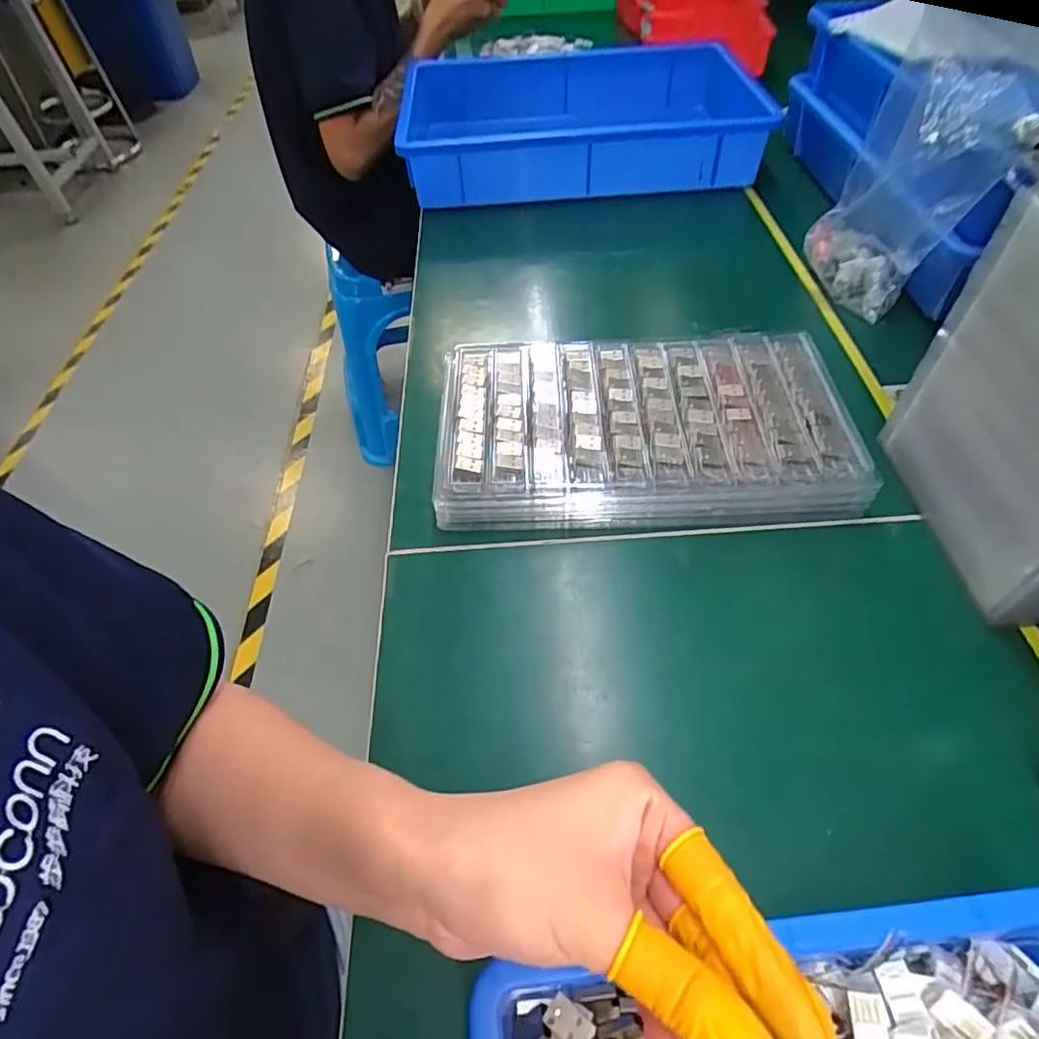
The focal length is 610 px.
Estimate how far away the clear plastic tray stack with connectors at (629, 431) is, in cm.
46.0
